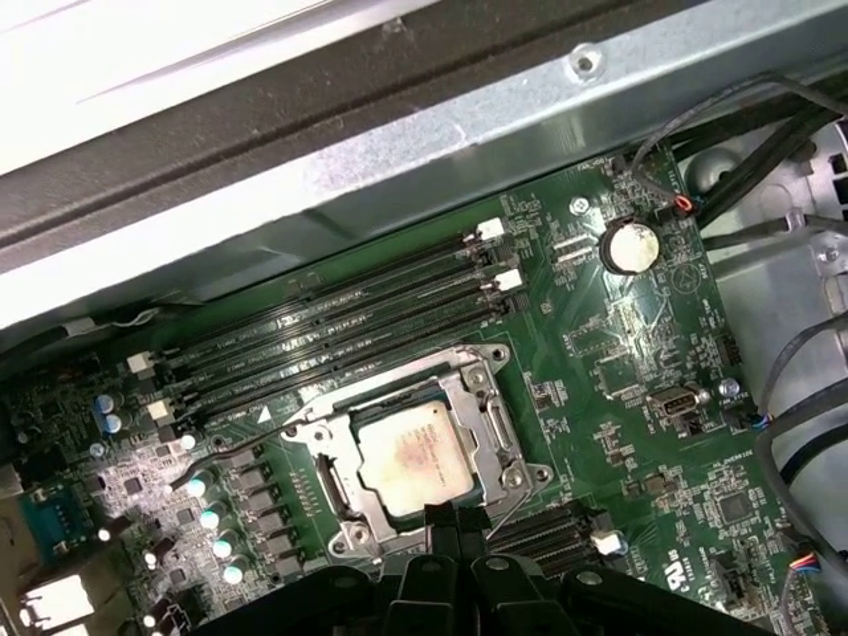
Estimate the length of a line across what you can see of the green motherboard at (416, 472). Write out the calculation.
Real span ≈ 28.0 cm
Edges: (126, 554), (743, 380)
Apparent span = √((743 - 126)² + (554 - 380)²) = 641 px
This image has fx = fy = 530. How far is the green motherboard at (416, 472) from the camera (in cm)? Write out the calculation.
Depth = focal length × real span / apparent span = 530 × 28.0 / 641 = 23.2 cm
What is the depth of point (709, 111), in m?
0.219
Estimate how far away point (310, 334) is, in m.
0.220
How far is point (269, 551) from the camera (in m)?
0.225
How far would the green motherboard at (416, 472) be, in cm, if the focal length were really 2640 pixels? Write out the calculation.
Depth = focal length × real span / apparent span = 2640 × 28.0 / 641 = 115.3 cm
